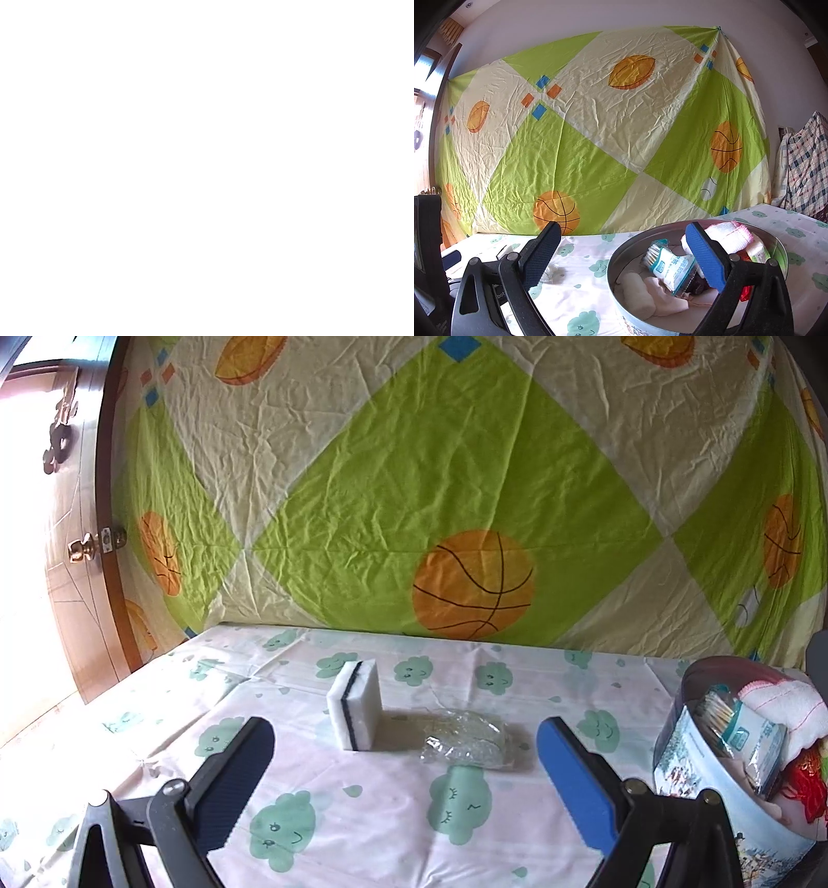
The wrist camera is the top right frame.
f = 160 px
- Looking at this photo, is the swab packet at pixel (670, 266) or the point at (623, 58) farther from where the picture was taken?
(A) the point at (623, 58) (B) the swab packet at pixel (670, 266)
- (A) the point at (623, 58)
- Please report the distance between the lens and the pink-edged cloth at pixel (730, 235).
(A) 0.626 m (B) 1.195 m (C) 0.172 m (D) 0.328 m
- (C) 0.172 m
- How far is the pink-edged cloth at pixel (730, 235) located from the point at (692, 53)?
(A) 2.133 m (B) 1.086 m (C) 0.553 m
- (C) 0.553 m
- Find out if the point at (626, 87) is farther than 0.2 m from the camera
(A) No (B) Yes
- (B) Yes
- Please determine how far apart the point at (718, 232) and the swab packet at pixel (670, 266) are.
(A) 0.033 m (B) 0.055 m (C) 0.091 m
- (C) 0.091 m
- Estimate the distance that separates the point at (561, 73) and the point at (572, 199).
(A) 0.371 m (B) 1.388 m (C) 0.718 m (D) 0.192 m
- (A) 0.371 m
